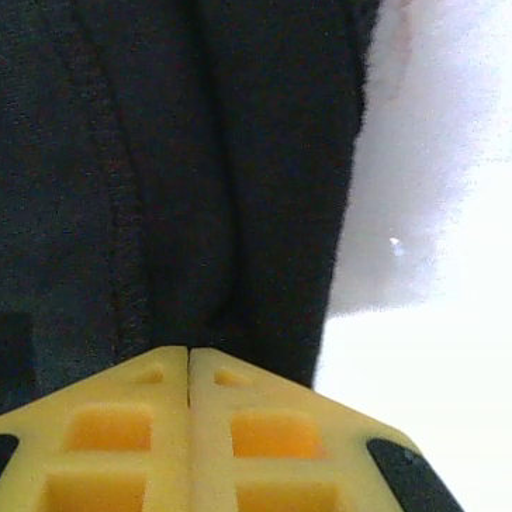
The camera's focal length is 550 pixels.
Tell me which way, left or right, the TCP should go for the black cloth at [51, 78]. Answer: Left
Which way, up or down in the wrist camera picture, should the jaws move so they point straight at the black cloth? Answer: Up
how much further does the gripper need to advance to be level with the black cloth Answer: 1.6 cm
